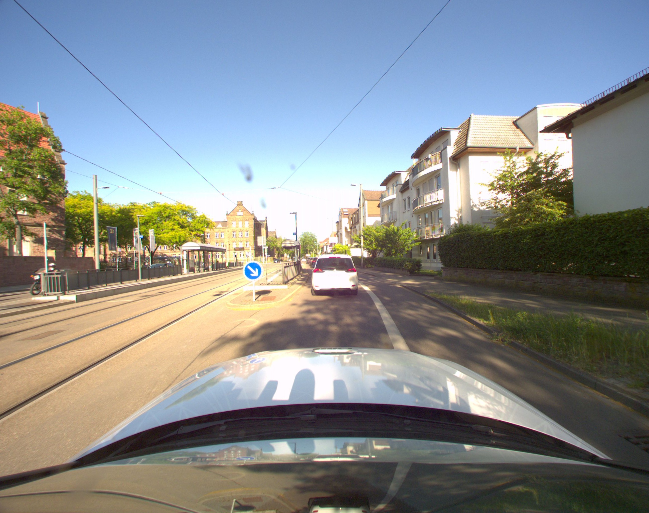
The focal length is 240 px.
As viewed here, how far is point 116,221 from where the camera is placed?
146ft

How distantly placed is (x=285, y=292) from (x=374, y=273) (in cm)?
1202

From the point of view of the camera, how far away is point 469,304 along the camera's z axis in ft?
21.1

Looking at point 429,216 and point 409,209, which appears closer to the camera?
point 429,216

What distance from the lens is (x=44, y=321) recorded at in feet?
22.4

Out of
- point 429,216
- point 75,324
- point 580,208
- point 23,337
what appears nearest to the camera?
point 23,337

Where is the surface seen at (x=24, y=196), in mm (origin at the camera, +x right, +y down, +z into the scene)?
(-27600, -5278, 21976)

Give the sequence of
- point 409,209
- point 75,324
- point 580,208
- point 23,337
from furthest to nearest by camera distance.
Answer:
point 409,209 > point 580,208 > point 75,324 > point 23,337

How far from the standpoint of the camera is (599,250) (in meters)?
5.98

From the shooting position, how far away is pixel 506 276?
29.0 ft

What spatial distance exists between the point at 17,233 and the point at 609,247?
39964 mm

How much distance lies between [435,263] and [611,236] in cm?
1532

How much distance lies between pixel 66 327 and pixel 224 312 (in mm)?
3626

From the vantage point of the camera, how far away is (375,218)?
4359 centimetres

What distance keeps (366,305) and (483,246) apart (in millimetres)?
5794

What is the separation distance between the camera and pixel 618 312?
518 centimetres

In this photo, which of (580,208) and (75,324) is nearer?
(75,324)

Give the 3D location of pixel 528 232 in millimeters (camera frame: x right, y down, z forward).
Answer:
(6509, -717, 7940)

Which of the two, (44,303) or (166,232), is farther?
(166,232)

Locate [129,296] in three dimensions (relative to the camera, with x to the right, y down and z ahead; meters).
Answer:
(-9.34, 1.92, 11.36)

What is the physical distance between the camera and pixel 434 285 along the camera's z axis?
1096cm

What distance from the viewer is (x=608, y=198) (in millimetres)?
9762

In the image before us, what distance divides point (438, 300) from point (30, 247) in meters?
40.9
